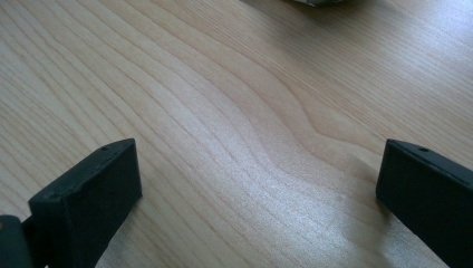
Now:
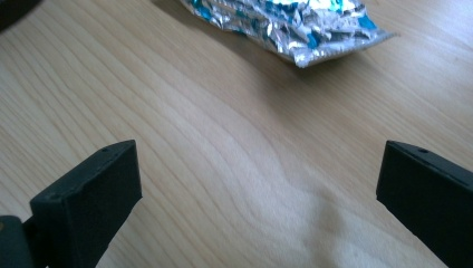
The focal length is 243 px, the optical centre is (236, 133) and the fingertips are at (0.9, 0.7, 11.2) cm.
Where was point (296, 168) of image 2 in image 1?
[321, 113]
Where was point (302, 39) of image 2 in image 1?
out of view
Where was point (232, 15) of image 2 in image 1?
out of view
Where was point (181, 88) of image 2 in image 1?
[185, 38]
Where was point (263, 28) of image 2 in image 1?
out of view
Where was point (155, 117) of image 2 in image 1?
[157, 67]
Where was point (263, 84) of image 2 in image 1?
[277, 31]
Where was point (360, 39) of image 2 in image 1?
out of view
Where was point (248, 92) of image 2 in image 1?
[260, 39]
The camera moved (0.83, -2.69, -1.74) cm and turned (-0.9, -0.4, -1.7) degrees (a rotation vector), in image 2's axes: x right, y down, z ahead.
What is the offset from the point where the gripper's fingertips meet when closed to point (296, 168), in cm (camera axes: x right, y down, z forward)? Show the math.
Same point in image 1: (321, 113)
Lens distortion: small
With the camera's turn undone = (321, 113) rotated by (0.9, 0.4, 1.7) degrees = (324, 112)
Shift in y = 112 − 168 = -56 px
Pixels from centre = 112 − 133 = -21 px
Depth = (focal length × move down − pixels from centre × move ahead) ÷ shift = (243 × (-2.69) − (-21) × (-1.74)) ÷ (-56) = (-653.67 − 36.54) ÷ (-56) = -690.21 ÷ (-56) = 12.3 cm
Right of the camera = (x − centre x) × depth ÷ focal length = (296 − 236) × 12.3 ÷ 243 = 3.0 cm
Down from the camera = (y − centre y) × depth ÷ focal length = (168 − 133) × 12.3 ÷ 243 = 1.8 cm
Offset = (right, down, depth) − fingertips = (3.0, 1.8, 12.3) − (0.9, 0.7, 11.2) = (2.1, 1.1, 1.1) cm
Between the fingers? maybe
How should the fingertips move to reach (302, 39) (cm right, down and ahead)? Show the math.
Same point in image 1: out of view, so can't triangulate
Estimated depth ≈ 13.4 cm
Right of the camera = (x − centre x) × depth ÷ focal length = (302 − 236) × 13.4 ÷ 243 = 3.6 cm
Down from the camera = (y − centre y) × depth ÷ focal length = (39 − 133) × 13.4 ÷ 243 = -5.2 cm
Offset = (right, down, depth) − fingertips = (3.6, -5.2, 13.4) − (0.9, 0.7, 11.2) = (2.7, -5.9, 2.2) cm
Between the fingers? no
